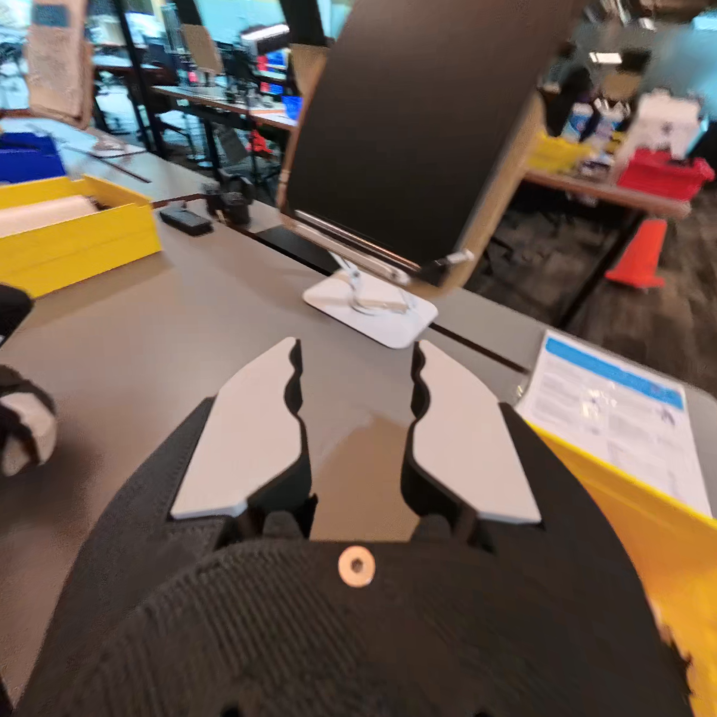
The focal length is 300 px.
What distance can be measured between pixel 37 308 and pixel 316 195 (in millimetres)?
472

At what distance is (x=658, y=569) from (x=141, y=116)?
16.977 ft

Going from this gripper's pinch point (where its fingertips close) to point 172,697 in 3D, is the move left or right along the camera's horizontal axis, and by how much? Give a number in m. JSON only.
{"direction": "left", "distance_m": 0.023}

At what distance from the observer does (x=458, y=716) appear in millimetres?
37

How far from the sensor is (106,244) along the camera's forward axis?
537mm

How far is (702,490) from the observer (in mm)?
371

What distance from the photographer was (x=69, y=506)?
288 mm

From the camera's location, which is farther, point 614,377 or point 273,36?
point 273,36

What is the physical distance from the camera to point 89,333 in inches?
17.68

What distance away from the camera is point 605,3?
4.021 m

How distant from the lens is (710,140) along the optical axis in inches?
177.15

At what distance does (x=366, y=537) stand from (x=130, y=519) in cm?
28.2

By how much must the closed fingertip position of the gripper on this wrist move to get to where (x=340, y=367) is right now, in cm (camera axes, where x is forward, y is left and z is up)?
(31.1, 2.7, -2.0)

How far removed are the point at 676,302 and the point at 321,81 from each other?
307.7 cm

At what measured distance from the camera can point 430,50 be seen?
1.136 feet

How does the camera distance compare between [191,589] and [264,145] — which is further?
[264,145]

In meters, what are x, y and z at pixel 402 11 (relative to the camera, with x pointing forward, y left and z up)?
(0.363, -0.053, 0.419)

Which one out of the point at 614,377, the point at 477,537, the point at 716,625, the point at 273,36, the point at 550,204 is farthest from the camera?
the point at 273,36

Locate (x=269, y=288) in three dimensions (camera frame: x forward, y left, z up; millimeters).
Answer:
(583, 173, 136)

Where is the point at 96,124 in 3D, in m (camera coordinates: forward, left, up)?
(3.237, 2.815, 2.514)

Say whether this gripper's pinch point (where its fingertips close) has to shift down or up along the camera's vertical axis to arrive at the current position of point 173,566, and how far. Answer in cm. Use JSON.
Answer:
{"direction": "down", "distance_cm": 4.4}

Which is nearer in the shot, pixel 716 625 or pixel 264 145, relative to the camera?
pixel 716 625

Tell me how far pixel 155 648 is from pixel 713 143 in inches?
301.62

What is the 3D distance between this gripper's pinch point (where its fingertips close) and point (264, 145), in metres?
4.295

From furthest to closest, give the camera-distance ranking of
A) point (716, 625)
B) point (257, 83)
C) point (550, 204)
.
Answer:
point (257, 83)
point (550, 204)
point (716, 625)

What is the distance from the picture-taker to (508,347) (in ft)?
1.747
